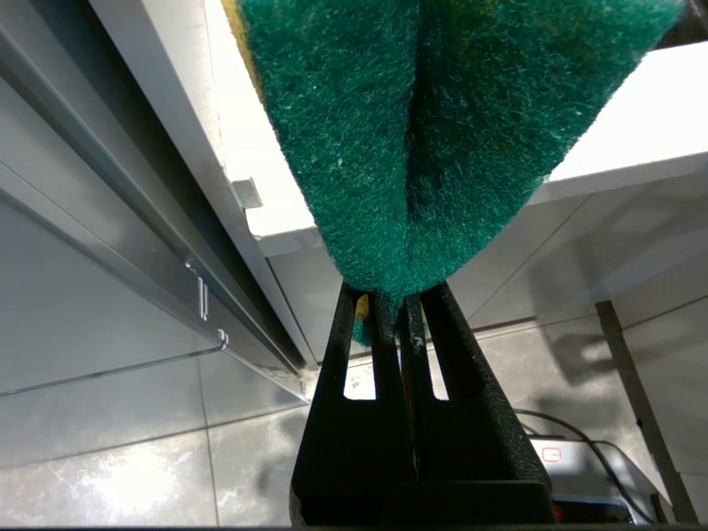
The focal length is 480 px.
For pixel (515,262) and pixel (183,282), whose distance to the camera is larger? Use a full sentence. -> Of pixel (515,262) and pixel (183,282), the more remote from the camera is pixel (515,262).
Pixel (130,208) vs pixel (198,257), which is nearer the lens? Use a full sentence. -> Of pixel (130,208) and pixel (198,257), the camera is closer to pixel (130,208).
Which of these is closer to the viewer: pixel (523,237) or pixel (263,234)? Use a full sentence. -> Comparing pixel (523,237) with pixel (263,234), the nearer to the camera is pixel (263,234).
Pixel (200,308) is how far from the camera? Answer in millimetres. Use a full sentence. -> Pixel (200,308) lies at roughly 393 millimetres from the camera.
